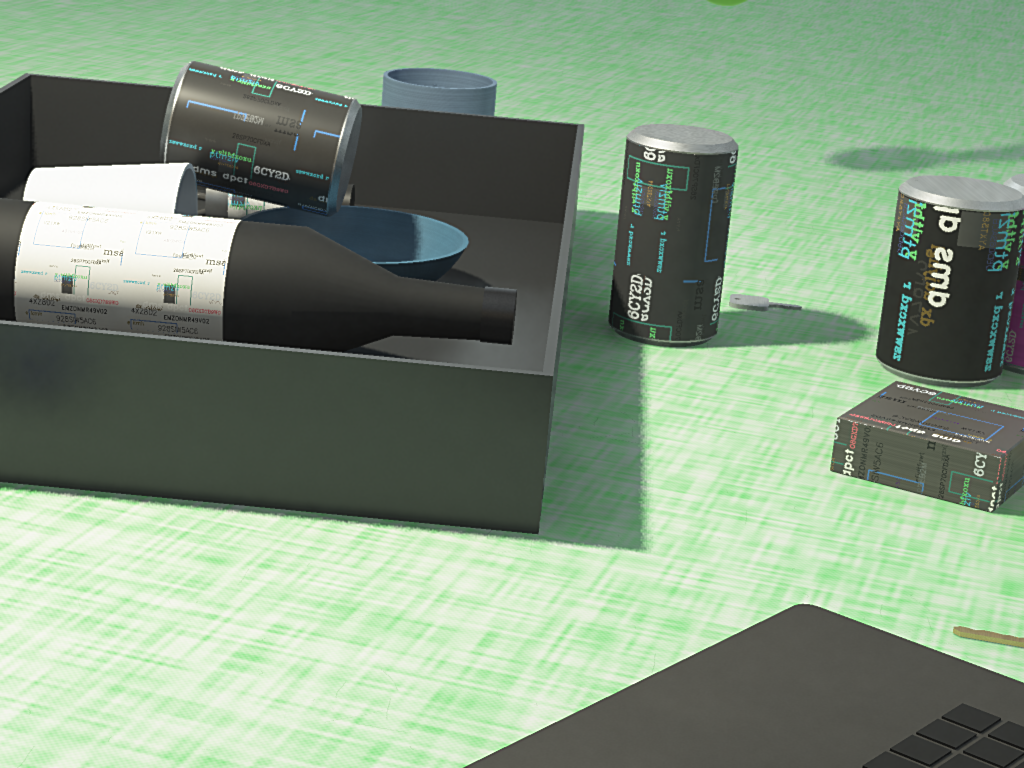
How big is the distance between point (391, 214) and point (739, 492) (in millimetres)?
411

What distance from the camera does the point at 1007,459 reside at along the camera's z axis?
3.396 feet

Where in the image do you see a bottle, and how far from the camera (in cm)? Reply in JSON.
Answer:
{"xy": [222, 282], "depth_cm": 111.1}

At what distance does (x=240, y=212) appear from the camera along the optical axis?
1.40 metres

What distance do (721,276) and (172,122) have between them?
33.9 centimetres

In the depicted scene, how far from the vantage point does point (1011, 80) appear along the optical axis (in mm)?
2369

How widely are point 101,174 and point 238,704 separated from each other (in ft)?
1.80

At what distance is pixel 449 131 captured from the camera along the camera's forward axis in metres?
1.51

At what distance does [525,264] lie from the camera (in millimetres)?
1405

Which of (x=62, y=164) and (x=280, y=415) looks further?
(x=62, y=164)

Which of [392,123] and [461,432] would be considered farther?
[392,123]

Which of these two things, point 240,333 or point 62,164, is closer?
point 240,333

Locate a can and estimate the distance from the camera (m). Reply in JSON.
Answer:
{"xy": [672, 234], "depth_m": 1.236}

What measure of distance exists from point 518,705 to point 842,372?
501mm

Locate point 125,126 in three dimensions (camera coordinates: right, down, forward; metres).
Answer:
(-0.276, -0.184, 1.522)

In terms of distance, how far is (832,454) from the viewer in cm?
106.9

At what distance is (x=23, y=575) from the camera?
0.87 m

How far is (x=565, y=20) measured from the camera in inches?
99.65

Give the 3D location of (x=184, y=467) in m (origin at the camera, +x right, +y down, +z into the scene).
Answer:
(-0.147, 0.038, 0.959)
